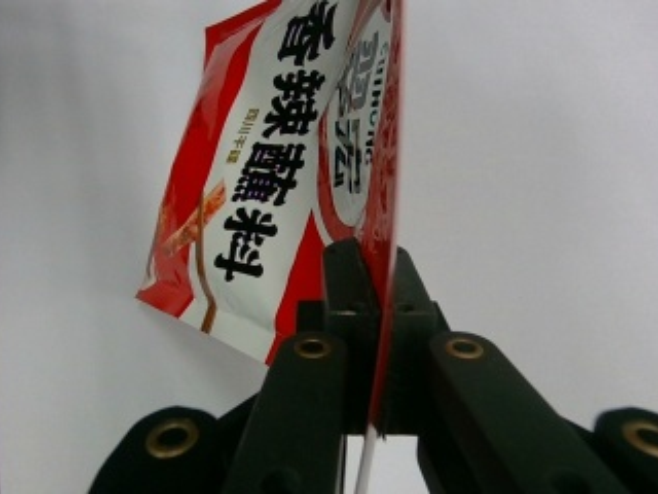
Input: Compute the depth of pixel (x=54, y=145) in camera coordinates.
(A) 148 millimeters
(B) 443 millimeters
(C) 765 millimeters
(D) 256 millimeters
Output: D
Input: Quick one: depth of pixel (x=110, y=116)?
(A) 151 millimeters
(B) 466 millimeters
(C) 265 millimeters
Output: C
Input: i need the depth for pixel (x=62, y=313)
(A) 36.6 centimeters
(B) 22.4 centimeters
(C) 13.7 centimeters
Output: B
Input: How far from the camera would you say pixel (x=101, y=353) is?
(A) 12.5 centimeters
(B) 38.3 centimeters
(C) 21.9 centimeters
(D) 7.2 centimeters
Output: C
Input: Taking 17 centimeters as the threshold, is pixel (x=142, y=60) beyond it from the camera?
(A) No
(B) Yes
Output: B
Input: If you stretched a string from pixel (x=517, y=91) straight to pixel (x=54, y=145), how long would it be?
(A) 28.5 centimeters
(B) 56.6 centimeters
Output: A
